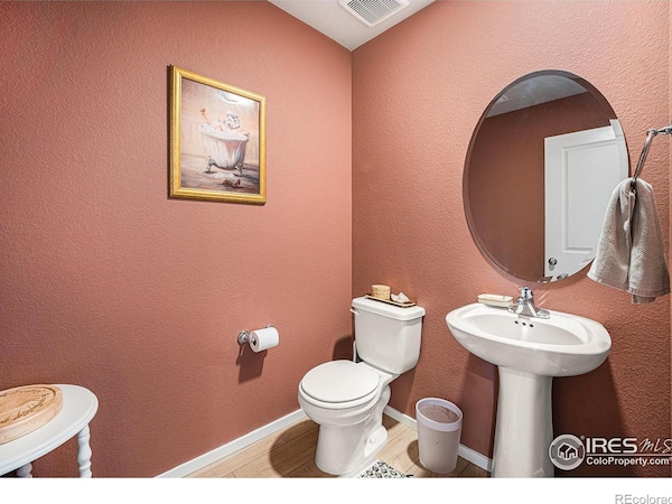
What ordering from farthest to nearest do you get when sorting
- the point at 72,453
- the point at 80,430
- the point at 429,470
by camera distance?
the point at 429,470 > the point at 72,453 > the point at 80,430

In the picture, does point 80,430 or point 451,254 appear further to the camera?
point 451,254

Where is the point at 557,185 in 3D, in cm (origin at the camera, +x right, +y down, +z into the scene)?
(98, -30, 140)

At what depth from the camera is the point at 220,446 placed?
1.60m

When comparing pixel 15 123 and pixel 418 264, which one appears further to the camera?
pixel 418 264

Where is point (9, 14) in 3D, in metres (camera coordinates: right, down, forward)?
(-1.14, -0.83, 1.05)

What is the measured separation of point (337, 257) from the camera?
2.12 metres

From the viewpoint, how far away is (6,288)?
1064mm

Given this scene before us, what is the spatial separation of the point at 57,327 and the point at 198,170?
0.86 metres

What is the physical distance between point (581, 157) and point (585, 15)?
56 centimetres

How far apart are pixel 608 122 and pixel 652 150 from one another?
0.62 ft

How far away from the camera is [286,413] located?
189cm

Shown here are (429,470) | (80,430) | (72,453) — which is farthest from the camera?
(429,470)

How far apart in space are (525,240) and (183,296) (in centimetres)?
166

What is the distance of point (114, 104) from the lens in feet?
4.13

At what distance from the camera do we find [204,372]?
1.54 m

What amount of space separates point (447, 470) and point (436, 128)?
1765 mm

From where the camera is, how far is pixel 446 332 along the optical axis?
5.70ft

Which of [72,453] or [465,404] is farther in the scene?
[465,404]

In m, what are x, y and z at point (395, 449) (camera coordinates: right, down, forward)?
(0.33, 1.08, 1.70)

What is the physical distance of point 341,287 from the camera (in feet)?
7.07

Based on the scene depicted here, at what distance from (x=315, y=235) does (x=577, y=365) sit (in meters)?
1.41

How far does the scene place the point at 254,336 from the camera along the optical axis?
164 centimetres
